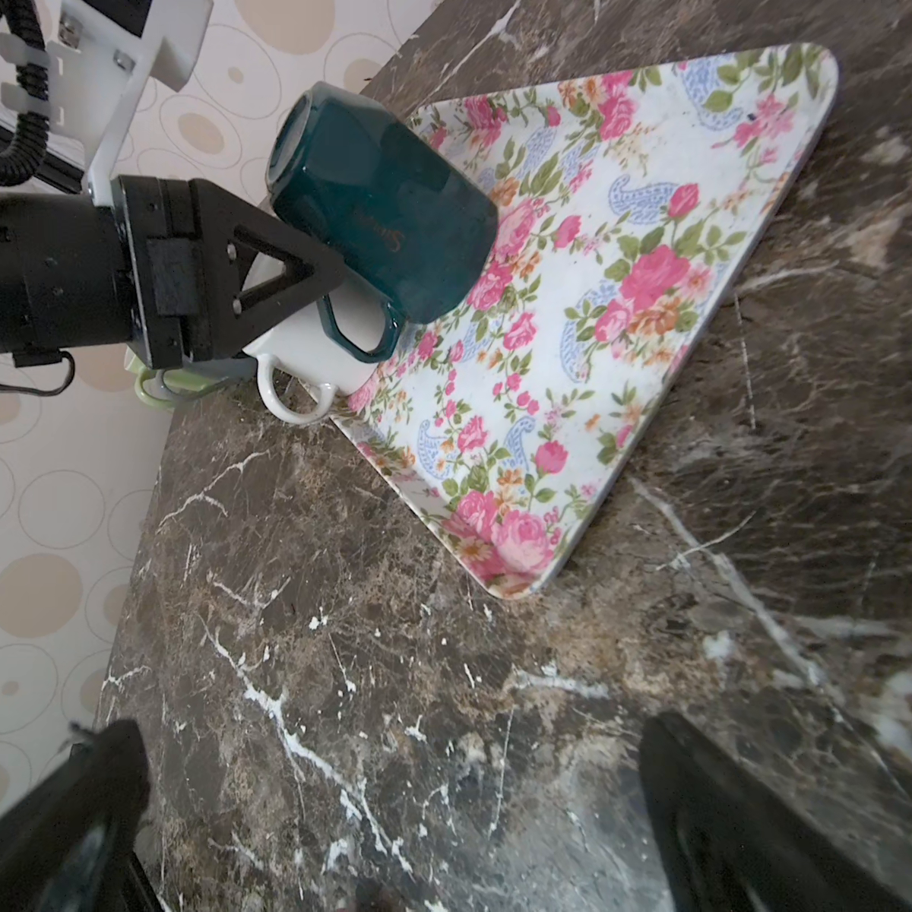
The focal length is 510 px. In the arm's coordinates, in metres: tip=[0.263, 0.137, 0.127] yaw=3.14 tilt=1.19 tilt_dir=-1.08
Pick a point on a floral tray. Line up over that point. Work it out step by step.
Floral tray: pixel (633, 169)
Where the gripper would land: (672, 740)
Gap right in the picture ≈ 0.042 m (measured parallel to the ground, though from here the point appears left of the landing spot)
Gap up in the picture ≈ 0.212 m
Picture right, in the arm's axes = (cos(yaw), sin(yaw)) = (cos(3.14), sin(3.14)) = (-1.000, 0.002)
Picture up, in the arm's axes = (-sin(yaw), cos(yaw)) = (-0.002, -1.000)
Move = gap right × picture right + gap up × picture up = 0.042 × (-1.000, 0.002) + 0.212 × (-0.002, -1.000) = (-0.042, -0.212) m
Target = tip + move = (0.263, 0.137) + (-0.042, -0.212) = (0.221, -0.075) m
Distance to move = √((-0.042)² + (-0.212)²) = 0.216 m
Lined up before moving (within 0.02 m)? 0.216 ≥ 0.02, so no
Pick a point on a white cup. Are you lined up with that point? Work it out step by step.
White cup: pixel (293, 349)
Where the gripper would land: (672, 740)
Gap right in the picture ≈ -0.156 m
Gap up in the picture ≈ 0.209 m
Picture right, in the arm's axes = (cos(yaw), sin(yaw)) = (cos(3.14), sin(3.14)) = (-1.000, 0.002)
Picture up, in the arm's axes = (-sin(yaw), cos(yaw)) = (-0.002, -1.000)
Move = gap right × picture right + gap up × picture up = -0.156 × (-1.000, 0.002) + 0.209 × (-0.002, -1.000) = (0.156, -0.209) m
Target = tip + move = (0.263, 0.137) + (0.156, -0.209) = (0.419, -0.072) m
Distance to move = √(0.156² + (-0.209)²) = 0.261 m
Lined up (within 0.02 m)? 0.261 ≥ 0.02, so no
